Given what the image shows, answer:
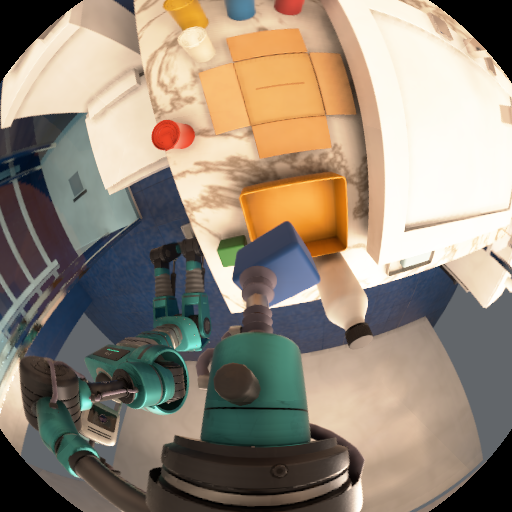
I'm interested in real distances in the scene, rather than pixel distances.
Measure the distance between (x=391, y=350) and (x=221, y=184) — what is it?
277.7cm

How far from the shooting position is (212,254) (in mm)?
366

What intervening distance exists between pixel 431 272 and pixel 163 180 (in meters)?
2.794

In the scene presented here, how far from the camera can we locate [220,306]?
5.630 feet

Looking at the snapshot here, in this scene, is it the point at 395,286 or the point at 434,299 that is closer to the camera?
the point at 395,286

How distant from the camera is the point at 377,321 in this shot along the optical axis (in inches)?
74.68

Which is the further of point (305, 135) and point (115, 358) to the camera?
point (115, 358)

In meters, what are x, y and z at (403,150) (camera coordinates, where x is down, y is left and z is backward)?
(-0.148, -0.207, -0.173)

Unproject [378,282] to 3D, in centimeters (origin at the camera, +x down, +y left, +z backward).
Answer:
(6.8, -31.5, -40.4)

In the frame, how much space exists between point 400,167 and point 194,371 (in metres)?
3.019

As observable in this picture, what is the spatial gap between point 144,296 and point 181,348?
1315mm

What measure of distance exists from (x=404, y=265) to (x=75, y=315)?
2.990m

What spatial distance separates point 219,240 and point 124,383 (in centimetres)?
33.7

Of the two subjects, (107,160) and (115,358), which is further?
(107,160)

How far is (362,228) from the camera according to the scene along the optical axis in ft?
1.073

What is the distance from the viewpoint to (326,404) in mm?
1554

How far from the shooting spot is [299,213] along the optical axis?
1.030ft

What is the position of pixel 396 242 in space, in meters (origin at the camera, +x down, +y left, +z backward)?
(-0.023, -0.237, -0.252)

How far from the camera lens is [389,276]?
37.6 cm

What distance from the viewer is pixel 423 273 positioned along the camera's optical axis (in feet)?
4.882

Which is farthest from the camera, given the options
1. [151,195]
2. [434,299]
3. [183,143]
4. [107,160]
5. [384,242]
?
[434,299]

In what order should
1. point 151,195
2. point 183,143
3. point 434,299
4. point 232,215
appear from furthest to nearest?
point 434,299, point 151,195, point 232,215, point 183,143

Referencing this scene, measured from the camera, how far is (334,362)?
198.6cm
